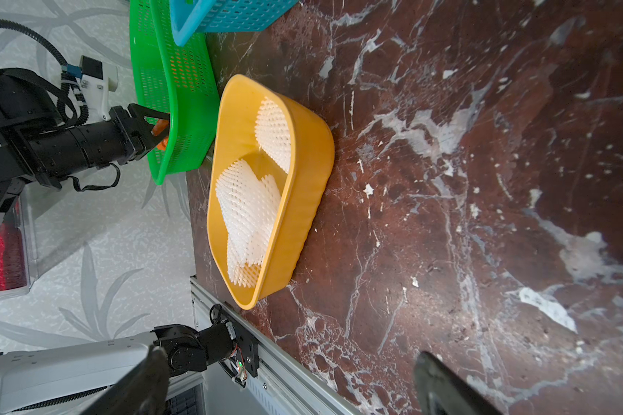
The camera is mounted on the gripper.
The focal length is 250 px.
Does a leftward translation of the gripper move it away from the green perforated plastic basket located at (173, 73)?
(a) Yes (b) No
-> (b)
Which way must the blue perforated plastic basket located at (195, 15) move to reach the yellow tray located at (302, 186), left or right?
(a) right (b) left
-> (a)
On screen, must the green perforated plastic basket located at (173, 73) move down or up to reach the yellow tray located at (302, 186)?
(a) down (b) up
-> (a)
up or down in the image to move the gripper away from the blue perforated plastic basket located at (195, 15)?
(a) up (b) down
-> (b)
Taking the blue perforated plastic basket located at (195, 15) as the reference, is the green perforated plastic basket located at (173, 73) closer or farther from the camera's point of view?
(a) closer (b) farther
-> (b)
